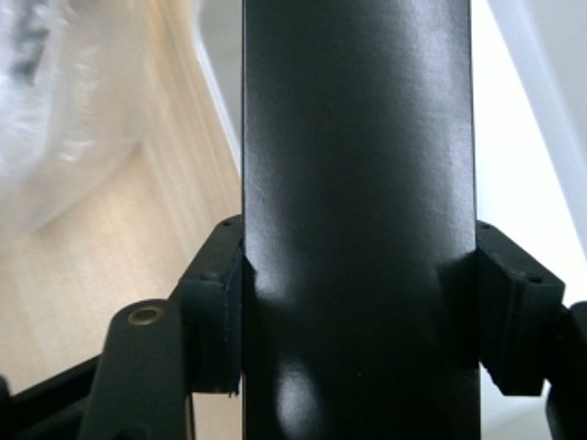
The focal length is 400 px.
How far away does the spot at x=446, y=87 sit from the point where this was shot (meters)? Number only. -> 0.088
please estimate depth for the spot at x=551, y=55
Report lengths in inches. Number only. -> 9.3
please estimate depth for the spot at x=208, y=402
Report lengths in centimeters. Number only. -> 20.8
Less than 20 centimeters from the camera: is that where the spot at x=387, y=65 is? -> Yes.
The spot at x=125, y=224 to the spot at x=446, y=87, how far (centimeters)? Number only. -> 17.9
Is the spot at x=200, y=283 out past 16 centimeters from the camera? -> No.
